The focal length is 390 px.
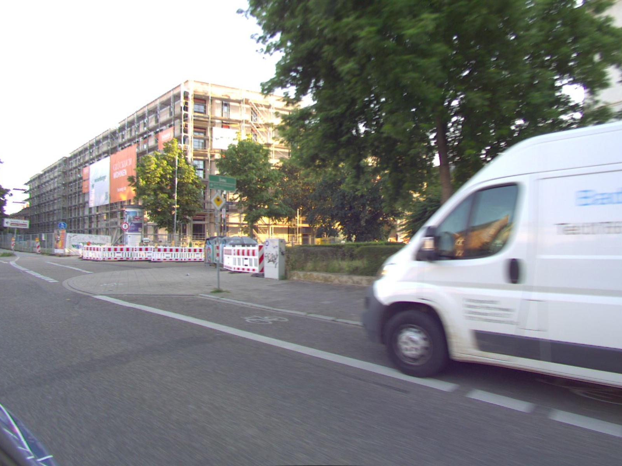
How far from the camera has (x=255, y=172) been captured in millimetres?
23335

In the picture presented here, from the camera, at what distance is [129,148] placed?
150ft

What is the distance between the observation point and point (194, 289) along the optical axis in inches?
449

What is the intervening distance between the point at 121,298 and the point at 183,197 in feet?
77.1

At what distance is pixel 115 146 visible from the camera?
4944 centimetres

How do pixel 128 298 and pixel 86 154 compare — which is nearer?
pixel 128 298

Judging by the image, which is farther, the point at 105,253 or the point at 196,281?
the point at 105,253

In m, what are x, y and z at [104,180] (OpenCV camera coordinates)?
(-27.37, -6.75, 52.08)

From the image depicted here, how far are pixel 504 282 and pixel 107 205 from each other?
55.6 meters

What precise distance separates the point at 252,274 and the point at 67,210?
219ft

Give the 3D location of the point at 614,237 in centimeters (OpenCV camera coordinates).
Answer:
(234, 3, 294)

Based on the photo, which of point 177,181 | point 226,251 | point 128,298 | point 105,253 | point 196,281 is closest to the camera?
point 128,298

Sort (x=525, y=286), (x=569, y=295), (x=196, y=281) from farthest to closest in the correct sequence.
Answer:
(x=196, y=281) → (x=525, y=286) → (x=569, y=295)

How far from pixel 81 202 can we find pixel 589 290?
73160mm

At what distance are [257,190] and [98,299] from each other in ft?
53.4

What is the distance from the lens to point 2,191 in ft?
199

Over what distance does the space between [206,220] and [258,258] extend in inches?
1067

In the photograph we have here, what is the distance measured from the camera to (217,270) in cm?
1917

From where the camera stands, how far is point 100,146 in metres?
52.9

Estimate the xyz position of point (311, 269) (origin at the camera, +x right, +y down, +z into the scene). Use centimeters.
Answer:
(3, 126, 1377)

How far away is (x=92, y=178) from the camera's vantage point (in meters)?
55.9

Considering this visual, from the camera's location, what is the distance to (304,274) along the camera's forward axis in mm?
13472

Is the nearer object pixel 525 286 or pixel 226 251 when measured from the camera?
pixel 525 286
